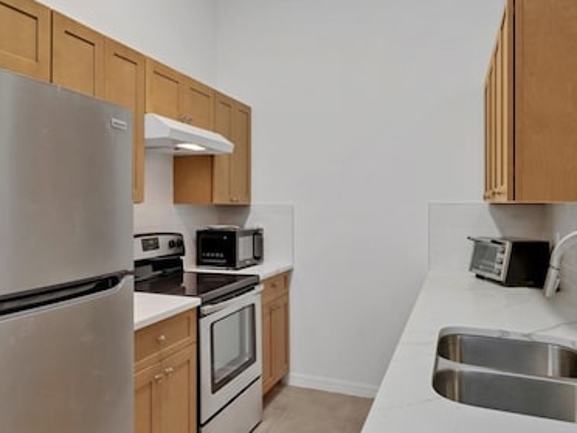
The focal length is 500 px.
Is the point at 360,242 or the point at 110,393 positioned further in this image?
the point at 360,242

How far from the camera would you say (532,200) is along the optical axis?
1730 mm

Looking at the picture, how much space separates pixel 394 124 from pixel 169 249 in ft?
5.68

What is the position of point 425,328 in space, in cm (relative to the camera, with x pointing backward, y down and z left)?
(-181, 40, -48)

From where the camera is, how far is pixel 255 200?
3720 millimetres

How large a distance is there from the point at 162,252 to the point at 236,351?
73cm

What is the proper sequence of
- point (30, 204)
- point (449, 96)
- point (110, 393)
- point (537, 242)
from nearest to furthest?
1. point (30, 204)
2. point (110, 393)
3. point (537, 242)
4. point (449, 96)

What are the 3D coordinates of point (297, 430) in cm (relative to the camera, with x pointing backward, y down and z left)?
(-291, 127, -4)

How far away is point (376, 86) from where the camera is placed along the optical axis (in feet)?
11.5

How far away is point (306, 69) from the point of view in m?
3.63

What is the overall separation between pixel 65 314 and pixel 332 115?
2668 mm

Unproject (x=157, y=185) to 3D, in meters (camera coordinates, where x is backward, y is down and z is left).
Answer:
(-3.03, -0.19, 0.82)

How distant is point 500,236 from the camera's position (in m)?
3.32

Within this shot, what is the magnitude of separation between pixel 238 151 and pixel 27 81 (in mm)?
2349

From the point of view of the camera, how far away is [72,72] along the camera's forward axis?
1.84 metres

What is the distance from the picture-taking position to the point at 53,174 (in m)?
1.23

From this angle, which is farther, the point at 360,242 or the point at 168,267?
the point at 360,242

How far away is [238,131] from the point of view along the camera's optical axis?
3.48 meters

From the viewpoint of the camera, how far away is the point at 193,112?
2805mm

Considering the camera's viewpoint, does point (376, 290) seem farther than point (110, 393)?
Yes

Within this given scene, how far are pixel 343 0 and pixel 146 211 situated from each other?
6.70 feet

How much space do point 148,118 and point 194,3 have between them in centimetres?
155

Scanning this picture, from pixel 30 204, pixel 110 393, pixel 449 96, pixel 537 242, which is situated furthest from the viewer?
pixel 449 96
